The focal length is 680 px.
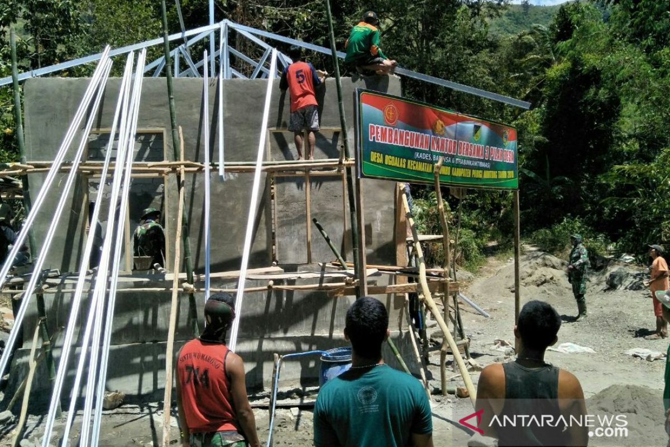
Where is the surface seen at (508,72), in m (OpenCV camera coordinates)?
(7.23, -6.26, 28.14)

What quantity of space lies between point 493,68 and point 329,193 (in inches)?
637

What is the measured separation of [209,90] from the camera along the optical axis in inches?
387

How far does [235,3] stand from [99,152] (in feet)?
34.4

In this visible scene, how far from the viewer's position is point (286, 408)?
28.1ft

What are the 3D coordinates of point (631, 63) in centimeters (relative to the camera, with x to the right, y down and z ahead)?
(853, -459, 1948)

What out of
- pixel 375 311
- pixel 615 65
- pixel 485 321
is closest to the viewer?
pixel 375 311

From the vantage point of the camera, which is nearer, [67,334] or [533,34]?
[67,334]

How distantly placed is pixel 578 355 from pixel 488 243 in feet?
37.9

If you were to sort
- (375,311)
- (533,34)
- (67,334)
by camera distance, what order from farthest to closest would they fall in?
(533,34) → (67,334) → (375,311)

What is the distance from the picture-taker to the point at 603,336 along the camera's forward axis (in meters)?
12.9

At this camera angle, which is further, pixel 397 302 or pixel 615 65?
pixel 615 65

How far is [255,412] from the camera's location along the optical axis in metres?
8.45

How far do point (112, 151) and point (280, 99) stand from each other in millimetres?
2564

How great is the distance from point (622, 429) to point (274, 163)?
491cm

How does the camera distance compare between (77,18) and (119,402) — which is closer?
(119,402)

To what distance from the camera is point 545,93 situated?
87.0 ft

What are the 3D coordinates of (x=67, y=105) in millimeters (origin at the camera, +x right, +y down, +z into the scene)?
(-3780, -1668, 9555)

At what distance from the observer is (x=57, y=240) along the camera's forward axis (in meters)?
9.46

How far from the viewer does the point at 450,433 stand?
768cm

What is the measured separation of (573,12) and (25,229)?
76.6 feet

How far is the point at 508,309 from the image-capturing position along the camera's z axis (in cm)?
1598

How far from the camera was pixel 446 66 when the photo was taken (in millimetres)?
22469
